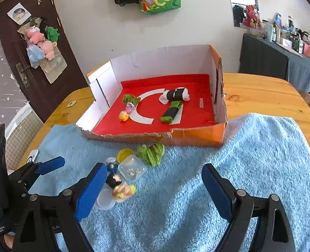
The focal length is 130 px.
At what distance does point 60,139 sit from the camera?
0.307 m

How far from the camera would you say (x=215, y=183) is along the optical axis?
0.081 m

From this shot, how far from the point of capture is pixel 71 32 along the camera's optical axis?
1020 millimetres

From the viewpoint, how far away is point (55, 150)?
27.7cm

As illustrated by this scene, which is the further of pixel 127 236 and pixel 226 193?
pixel 127 236

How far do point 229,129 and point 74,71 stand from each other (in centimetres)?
168.6

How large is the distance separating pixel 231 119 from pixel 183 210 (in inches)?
6.98

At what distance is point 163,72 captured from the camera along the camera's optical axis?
0.334 meters

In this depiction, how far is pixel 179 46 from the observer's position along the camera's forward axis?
0.904ft

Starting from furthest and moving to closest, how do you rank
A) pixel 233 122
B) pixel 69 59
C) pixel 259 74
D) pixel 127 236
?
pixel 69 59
pixel 259 74
pixel 233 122
pixel 127 236

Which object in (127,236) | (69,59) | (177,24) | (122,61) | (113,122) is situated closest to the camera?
(127,236)

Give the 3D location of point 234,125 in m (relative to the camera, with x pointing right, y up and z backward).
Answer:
(0.137, 0.002, -0.201)

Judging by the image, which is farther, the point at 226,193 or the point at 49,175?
the point at 49,175

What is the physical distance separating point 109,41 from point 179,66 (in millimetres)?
1204

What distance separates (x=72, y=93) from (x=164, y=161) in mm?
606

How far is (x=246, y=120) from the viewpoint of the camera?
0.187 meters

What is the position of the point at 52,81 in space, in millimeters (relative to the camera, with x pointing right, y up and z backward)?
(-1035, 453, -1003)

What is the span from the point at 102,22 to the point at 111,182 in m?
1.433

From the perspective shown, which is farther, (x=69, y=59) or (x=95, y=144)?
(x=69, y=59)

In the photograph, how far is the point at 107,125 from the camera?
0.936ft

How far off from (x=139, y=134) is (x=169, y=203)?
0.098 meters

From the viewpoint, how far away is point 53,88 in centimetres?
103.3

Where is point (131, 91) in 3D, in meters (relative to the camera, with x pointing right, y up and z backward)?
(-0.068, 0.100, -0.376)
